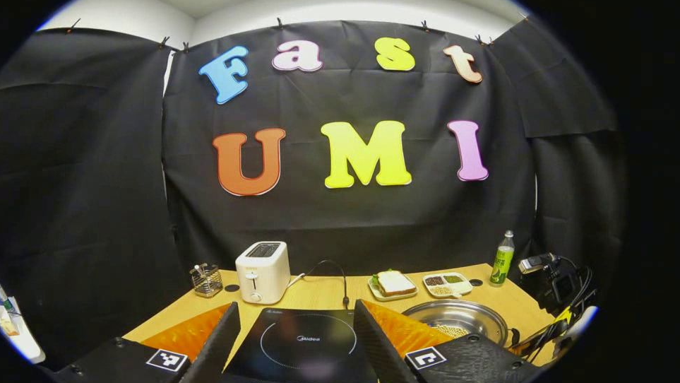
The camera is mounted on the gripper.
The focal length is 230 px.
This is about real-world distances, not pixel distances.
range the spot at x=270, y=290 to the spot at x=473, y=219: 86.5 cm
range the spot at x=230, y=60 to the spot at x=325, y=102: 53.2 cm
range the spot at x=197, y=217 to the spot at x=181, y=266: 27.8 cm
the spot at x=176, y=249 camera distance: 76.1 cm
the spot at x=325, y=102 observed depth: 85.2 cm
